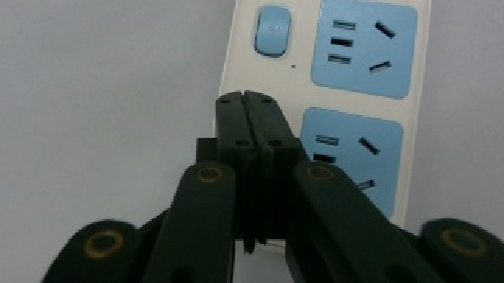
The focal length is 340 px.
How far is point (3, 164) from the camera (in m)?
0.16
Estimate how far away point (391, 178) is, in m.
0.11
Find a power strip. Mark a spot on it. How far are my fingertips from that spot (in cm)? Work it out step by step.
Where the fingertips would meet: pixel (246, 115), depth ≈ 11.2 cm
Power strip: pixel (327, 45), depth ≈ 12.2 cm
Ahead = object depth - fingertip depth = 12.2 - 11.2 = 1.0 cm
Right of the fingertips ≈ 3.0 cm
Down from the fingertips ≈ -2.5 cm
Total distance = √(ahead² + right² + down²) = √(1.0² + 3.0² + (-2.5)²) = 4.0 cm
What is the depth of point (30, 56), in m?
0.16
